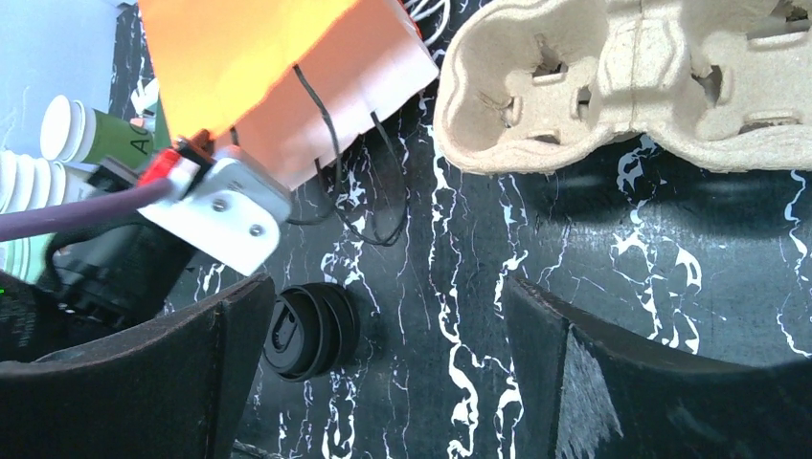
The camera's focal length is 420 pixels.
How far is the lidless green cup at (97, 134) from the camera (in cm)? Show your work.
True size ≈ 7.3 cm
Opposite edges: (88, 162), (105, 114)
Apparent size = sqrt((105 - 88)^2 + (162 - 114)^2) = 51 px
Depth = focal length * true size / apparent size = 420 * 7.3 / 51 = 60.1 cm
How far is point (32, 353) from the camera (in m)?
0.169
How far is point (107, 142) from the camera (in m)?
0.581
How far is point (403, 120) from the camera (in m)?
0.401
